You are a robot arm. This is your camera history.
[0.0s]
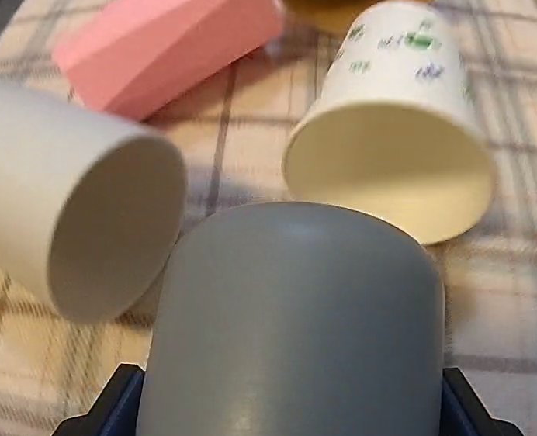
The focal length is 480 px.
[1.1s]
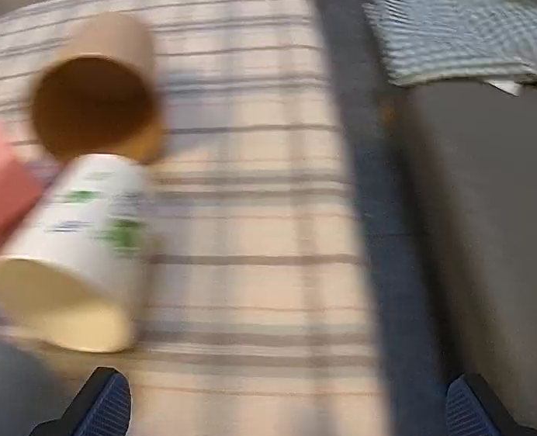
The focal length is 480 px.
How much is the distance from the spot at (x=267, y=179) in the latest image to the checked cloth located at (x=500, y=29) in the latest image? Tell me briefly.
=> Around 65.7 cm, point to point.
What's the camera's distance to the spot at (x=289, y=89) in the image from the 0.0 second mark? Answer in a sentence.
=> The depth is 22.9 cm.
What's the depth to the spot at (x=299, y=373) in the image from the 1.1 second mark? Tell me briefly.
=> 21.0 cm.
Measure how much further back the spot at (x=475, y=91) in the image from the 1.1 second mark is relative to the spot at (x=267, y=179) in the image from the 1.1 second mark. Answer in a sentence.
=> The gap is 37.1 cm.
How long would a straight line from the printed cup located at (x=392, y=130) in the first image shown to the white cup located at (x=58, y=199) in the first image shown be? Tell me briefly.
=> Around 9.9 cm.
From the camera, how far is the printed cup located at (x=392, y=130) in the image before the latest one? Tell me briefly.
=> About 13.8 cm.
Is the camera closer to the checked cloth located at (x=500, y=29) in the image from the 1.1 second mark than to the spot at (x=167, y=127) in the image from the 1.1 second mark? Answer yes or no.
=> No
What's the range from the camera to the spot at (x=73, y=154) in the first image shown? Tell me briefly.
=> 13.3 cm from the camera.
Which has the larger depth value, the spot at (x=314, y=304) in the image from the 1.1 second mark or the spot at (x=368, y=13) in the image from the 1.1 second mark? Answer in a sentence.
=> The spot at (x=368, y=13) in the image from the 1.1 second mark is deeper.
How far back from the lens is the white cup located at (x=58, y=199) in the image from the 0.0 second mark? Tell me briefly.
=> Somewhere near 12.6 cm.
